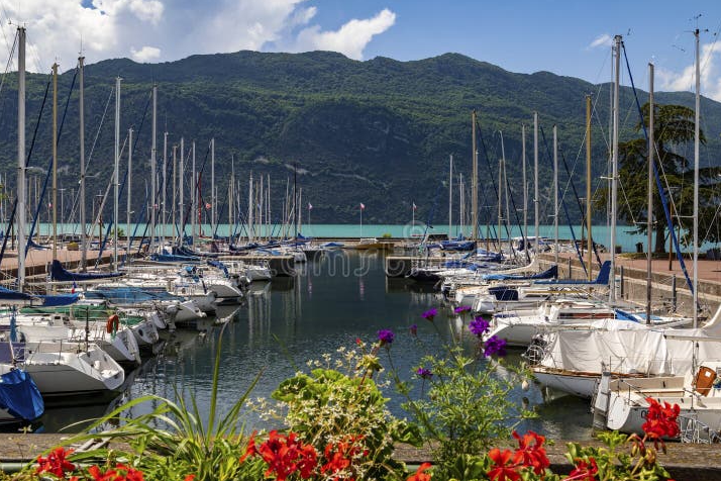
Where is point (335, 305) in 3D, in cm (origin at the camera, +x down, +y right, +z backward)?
(364, -138, -4036)

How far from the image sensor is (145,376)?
21.2 meters

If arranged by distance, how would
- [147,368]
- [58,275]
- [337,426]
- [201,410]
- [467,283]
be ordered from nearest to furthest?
[337,426], [201,410], [147,368], [58,275], [467,283]

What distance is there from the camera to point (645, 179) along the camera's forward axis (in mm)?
48194

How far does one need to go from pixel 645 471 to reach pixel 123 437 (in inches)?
97.1

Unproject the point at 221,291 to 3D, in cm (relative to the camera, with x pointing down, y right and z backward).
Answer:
(269, -732, -3811)

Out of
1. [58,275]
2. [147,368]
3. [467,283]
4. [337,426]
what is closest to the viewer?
[337,426]

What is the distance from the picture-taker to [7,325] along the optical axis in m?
18.5

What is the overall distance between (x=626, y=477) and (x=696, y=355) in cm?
1412

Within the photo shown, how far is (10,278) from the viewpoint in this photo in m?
29.6

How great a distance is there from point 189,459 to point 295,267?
62.8 m

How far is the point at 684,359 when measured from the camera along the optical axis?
16338 mm

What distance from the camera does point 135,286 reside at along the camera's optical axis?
30.2 m

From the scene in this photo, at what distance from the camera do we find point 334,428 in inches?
124

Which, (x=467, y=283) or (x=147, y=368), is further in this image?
(x=467, y=283)

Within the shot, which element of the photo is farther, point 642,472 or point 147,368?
point 147,368

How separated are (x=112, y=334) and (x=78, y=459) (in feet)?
57.6

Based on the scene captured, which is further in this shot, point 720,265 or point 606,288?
point 720,265

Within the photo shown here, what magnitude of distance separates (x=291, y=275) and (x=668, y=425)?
181ft

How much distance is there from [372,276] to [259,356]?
3309cm

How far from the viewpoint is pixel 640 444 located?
3248 mm

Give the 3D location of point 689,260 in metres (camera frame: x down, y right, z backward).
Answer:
(1.23, 20.41, -45.22)

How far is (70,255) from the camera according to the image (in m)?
54.7
